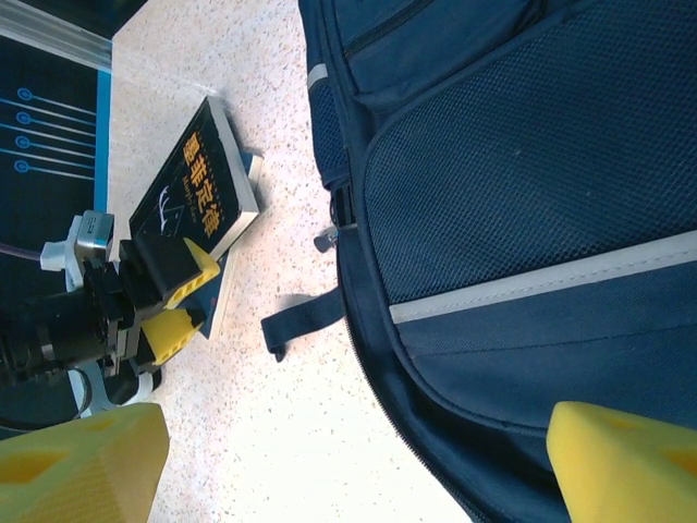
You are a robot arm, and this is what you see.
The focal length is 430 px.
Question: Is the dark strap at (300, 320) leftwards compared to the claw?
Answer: yes

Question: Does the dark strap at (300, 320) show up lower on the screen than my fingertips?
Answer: no

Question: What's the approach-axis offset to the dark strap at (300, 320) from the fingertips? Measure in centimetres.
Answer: 20.8 centimeters

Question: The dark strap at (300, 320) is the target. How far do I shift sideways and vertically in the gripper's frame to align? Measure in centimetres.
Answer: 4.1 centimeters left, 11.1 centimeters down

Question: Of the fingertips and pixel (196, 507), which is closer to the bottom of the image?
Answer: pixel (196, 507)

